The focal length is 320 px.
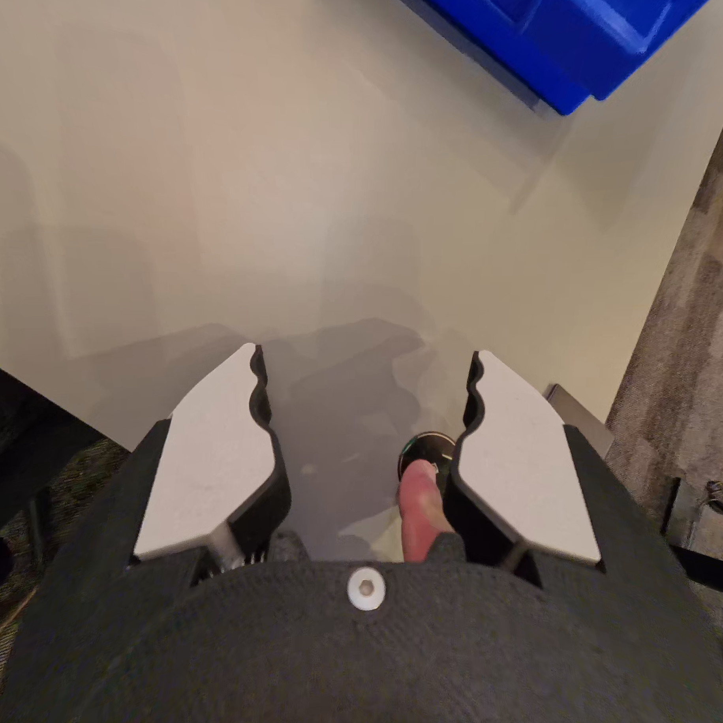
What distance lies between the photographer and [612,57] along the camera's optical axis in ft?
0.564

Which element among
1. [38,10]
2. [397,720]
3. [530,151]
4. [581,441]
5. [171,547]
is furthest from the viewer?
[530,151]

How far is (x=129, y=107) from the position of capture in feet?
0.522

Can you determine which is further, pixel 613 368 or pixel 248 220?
pixel 613 368

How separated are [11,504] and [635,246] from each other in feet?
1.863

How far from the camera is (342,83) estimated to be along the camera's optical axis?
19.1cm

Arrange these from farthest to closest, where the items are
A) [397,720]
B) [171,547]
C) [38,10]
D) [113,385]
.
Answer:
[38,10] → [113,385] → [171,547] → [397,720]

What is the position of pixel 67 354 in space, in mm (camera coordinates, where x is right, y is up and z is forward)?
(-121, 3, 133)

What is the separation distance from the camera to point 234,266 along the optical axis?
0.156 m

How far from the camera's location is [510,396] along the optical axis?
0.097m

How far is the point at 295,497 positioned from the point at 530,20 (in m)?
0.284

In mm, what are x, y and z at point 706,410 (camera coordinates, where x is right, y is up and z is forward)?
(1380, -196, 1248)

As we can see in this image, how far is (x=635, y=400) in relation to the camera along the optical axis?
1.181m

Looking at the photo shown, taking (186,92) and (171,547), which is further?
(186,92)

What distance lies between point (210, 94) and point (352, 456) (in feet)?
0.659

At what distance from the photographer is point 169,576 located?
2.17 inches

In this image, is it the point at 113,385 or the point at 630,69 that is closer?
the point at 113,385

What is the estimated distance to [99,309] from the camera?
139mm

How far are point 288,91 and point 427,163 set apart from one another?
0.088 meters

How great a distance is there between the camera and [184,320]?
0.146 metres

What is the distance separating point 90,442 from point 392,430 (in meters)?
0.383

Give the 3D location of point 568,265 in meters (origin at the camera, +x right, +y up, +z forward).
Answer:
(0.132, 0.062, 0.202)

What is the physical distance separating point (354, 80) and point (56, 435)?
1.345 feet
